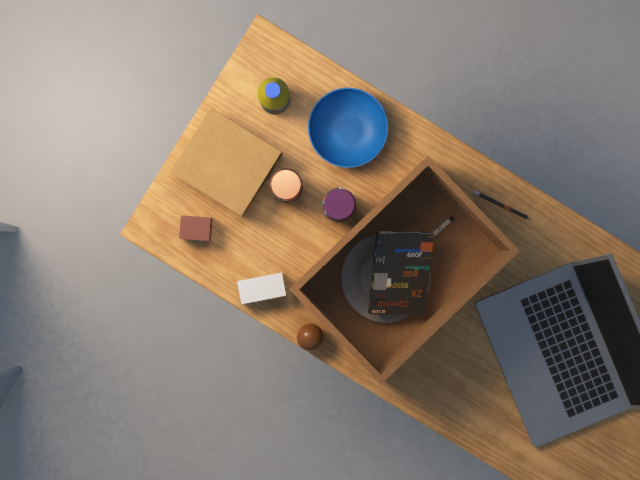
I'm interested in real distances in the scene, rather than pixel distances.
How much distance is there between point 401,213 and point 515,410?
18.63 inches

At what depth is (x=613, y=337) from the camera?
305.3 cm

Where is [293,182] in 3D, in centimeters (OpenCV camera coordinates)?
(-5.3, -11.5, 300.6)

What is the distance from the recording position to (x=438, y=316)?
3009 mm

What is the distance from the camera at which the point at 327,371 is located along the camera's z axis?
13.243 feet

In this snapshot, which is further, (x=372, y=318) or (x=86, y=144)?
(x=86, y=144)

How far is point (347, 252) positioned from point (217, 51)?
1.112 meters

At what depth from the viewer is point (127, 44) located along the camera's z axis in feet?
13.262

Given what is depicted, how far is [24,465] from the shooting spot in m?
4.034

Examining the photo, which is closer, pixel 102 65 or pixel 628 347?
pixel 628 347

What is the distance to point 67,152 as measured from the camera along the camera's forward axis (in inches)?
159.06

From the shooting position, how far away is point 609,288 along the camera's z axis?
297.8 cm

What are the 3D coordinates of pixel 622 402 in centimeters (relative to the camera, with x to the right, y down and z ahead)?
(62.7, 33.7, 311.4)

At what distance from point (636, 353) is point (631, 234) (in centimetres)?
111.0

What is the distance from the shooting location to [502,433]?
3.125 metres

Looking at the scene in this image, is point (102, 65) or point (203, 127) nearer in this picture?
point (203, 127)

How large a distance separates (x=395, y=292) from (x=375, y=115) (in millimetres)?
369
